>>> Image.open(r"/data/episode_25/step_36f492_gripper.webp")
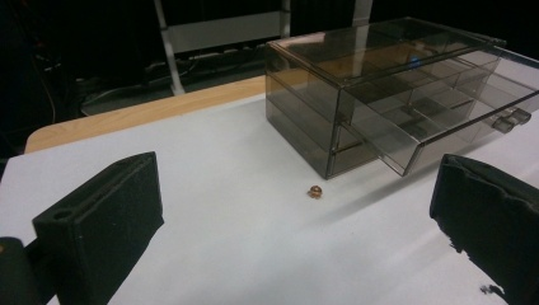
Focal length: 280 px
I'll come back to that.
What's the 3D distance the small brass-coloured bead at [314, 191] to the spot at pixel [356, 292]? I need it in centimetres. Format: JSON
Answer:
{"result_cm": 9.5}
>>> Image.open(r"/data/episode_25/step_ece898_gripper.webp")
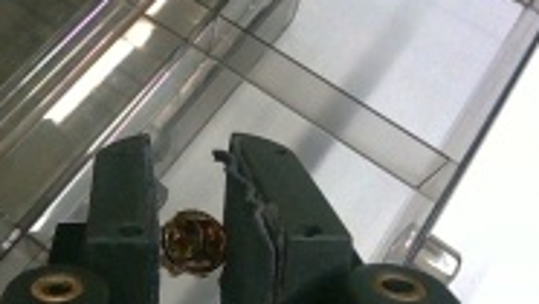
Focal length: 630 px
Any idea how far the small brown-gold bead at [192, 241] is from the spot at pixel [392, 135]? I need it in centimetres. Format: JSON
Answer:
{"result_cm": 7.8}
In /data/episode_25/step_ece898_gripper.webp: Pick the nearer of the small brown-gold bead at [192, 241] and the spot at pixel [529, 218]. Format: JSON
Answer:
{"result": "small brown-gold bead at [192, 241]"}
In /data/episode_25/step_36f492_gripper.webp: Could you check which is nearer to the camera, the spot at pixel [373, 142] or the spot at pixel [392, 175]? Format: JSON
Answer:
{"result": "spot at pixel [373, 142]"}
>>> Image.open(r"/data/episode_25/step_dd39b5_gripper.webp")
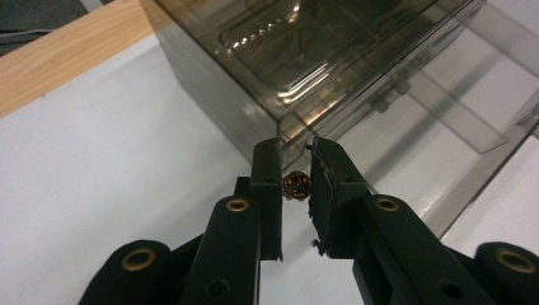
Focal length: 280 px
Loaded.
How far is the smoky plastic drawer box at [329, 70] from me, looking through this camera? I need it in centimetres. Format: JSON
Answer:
{"result_cm": 12.5}
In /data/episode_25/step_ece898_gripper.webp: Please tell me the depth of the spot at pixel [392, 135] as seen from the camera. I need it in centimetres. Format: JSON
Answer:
{"result_cm": 15.7}
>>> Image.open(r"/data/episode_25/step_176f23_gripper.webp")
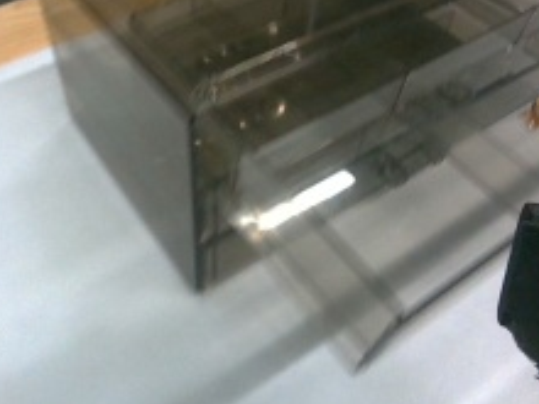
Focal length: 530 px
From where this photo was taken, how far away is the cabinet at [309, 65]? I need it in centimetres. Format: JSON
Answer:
{"result_cm": 17.0}
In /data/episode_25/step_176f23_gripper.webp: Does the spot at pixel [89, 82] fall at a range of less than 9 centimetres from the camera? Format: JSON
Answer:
{"result": false}
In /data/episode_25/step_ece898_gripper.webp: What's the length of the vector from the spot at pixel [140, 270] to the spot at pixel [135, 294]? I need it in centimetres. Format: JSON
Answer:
{"result_cm": 0.3}
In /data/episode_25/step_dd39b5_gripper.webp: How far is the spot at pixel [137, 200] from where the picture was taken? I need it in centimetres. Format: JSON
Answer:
{"result_cm": 20.6}
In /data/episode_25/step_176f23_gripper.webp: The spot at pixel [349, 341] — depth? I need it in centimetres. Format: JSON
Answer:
{"result_cm": 14.4}
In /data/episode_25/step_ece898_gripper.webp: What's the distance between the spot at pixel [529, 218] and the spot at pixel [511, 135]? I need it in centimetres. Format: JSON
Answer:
{"result_cm": 3.4}
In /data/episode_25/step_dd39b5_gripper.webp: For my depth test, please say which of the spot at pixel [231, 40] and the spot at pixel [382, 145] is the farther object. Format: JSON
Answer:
{"result": "spot at pixel [382, 145]"}
